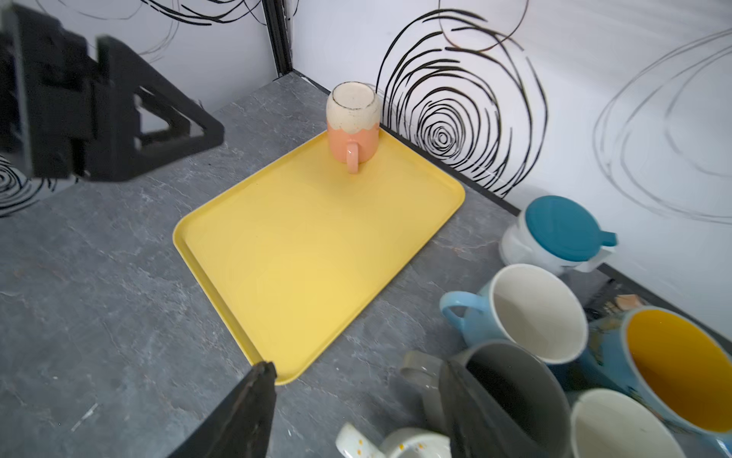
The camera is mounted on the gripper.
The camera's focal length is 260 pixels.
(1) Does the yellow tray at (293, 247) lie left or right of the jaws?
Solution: Left
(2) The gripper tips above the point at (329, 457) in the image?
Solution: Yes
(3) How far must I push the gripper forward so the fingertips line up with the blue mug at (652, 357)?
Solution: 9.5cm
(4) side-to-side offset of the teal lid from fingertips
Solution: Right by 24.6cm
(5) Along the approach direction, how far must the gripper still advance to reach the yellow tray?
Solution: 25.5cm
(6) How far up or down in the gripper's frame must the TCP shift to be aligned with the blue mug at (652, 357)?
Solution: Down by 11.7cm
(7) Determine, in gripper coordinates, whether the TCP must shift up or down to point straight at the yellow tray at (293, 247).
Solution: Down
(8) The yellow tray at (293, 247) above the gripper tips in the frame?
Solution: Yes
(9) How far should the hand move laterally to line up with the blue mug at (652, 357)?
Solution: Right by 27.2cm
